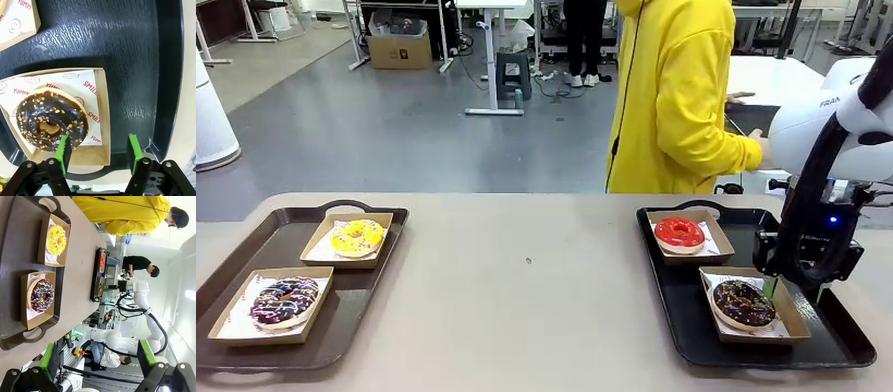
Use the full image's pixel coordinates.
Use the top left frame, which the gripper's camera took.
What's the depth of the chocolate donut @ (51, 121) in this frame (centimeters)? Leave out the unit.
15.5
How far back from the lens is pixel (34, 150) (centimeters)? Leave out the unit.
20.6
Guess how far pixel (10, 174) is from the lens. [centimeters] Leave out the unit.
32.3
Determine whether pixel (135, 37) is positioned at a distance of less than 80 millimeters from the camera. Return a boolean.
false
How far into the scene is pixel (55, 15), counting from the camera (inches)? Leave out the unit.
5.4
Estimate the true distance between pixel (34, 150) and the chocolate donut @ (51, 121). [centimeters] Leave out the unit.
8.9
